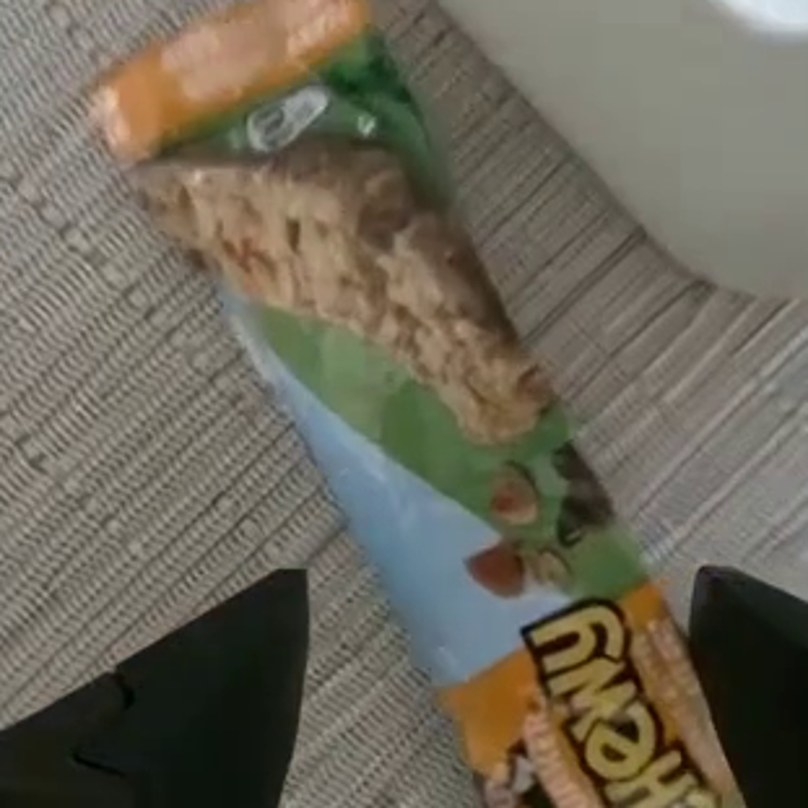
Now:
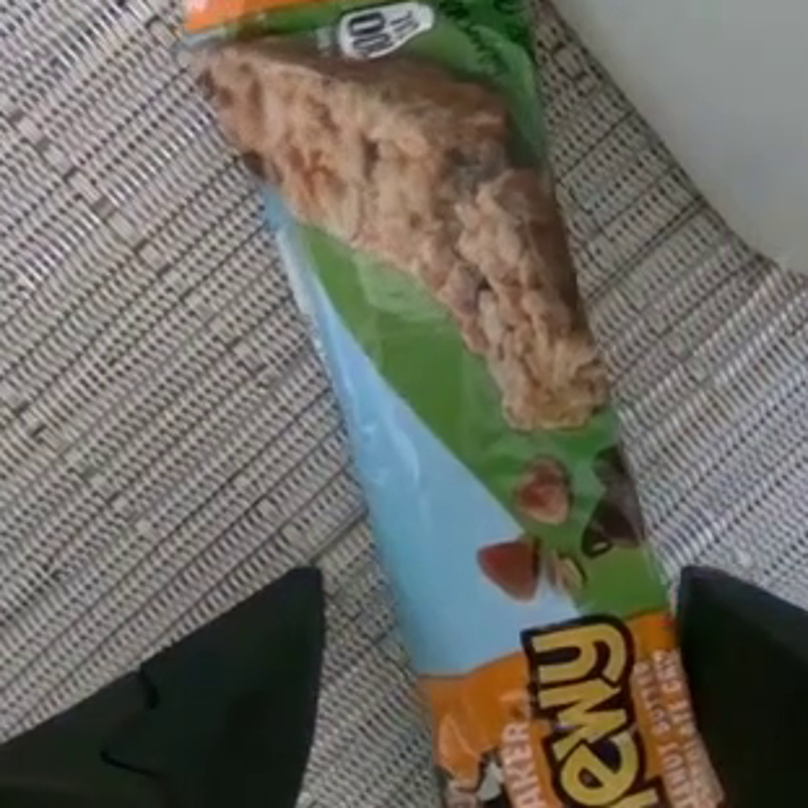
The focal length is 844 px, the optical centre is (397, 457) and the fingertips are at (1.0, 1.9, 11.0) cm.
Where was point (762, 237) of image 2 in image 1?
[698, 261]
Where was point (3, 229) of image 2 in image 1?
[6, 280]
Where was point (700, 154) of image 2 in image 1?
[631, 188]
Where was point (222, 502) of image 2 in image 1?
[207, 522]
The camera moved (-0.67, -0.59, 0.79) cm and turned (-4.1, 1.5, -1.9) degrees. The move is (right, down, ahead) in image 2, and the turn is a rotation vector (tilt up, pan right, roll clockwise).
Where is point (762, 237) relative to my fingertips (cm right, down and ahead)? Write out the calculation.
In image 1: (698, 261)
Lens distortion: small
Corrected for the turn = (698, 261) rotated by (4.1, -1.5, 1.9) degrees = (686, 208)
Shift in x = 686 - 762 = -76 px
Pixels from centre = 686 - 397 = 289 px
Depth = (focal length * move right - pixels from centre * move ahead) / shift = (844 * (-0.67) - 289 * 0.79) / (-76) = (-565.48 - 228.31) / (-76) = -793.79 / (-76) = 10.4 cm
Right of the camera = (x - centre x) * depth / focal length = (762 - 397) * 10.4 / 844 = 4.5 cm
Down from the camera = (y - centre y) * depth / focal length = (237 - 457) * 10.4 / 844 = -2.7 cm
Offset = (right, down, depth) - fingertips = (4.5, -2.7, 10.4) - (1.0, 1.9, 11.0) = (3.5, -4.6, -0.6) cm
Between the fingers? no
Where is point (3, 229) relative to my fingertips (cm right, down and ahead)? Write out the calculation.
In image 1: (6, 280)
Lens distortion: small
Corrected for the turn = (6, 280) rotated by (4.1, -1.5, 1.9) degrees = (-21, 199)
Shift in y = 199 - 229 = -30 px
Pixels from centre = 199 - 457 = -258 px
Depth = (focal length * move down - pixels from centre * move ahead) / shift = (844 * (-0.59) - (-258) * 0.79) / (-30) = (-497.96 - (-203.82)) / (-30) = -294.14 / (-30) = 9.8 cm
Right of the camera = (x - centre x) * depth / focal length = (3 - 397) * 9.8 / 844 = -4.6 cm
Down from the camera = (y - centre y) * depth / focal length = (229 - 457) * 9.8 / 844 = -2.6 cm
Offset = (right, down, depth) - fingertips = (-4.6, -2.6, 9.8) - (1.0, 1.9, 11.0) = (-5.6, -4.5, -1.2) cm
Between the fingers? no
